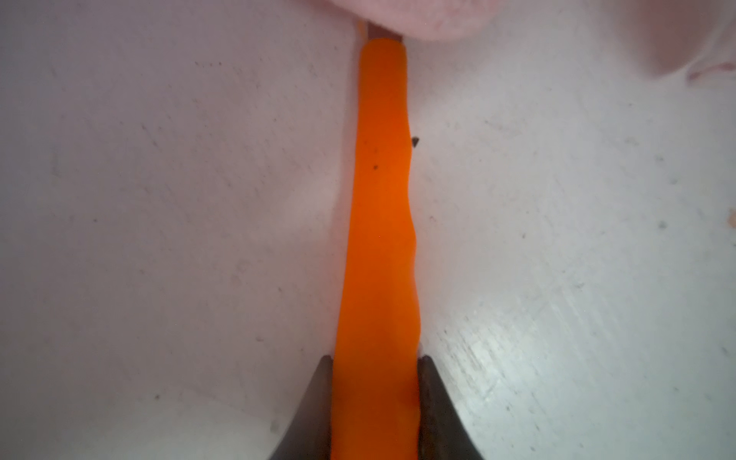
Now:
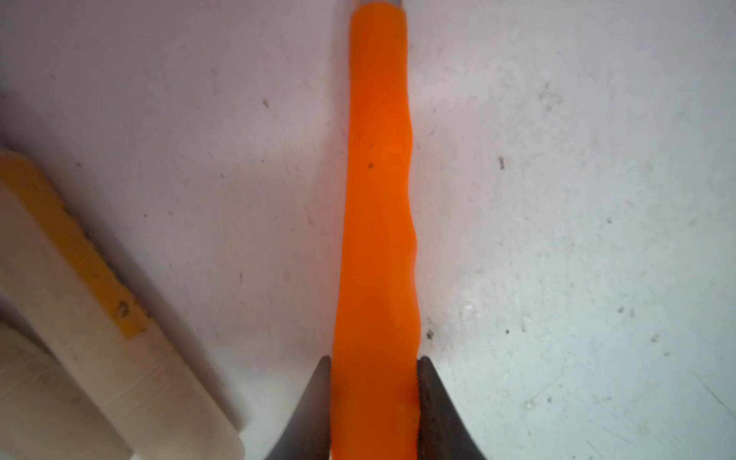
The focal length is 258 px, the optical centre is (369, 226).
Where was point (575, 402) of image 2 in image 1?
out of view
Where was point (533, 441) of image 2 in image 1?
out of view
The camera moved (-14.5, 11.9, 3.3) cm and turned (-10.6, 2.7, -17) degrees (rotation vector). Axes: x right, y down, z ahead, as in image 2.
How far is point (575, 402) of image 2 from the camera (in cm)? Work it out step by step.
In image 1: out of view, so can't triangulate
Estimated depth ≈ 10.8 cm
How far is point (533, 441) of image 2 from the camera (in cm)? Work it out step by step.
In image 1: out of view, so can't triangulate
Estimated depth ≈ 11.3 cm
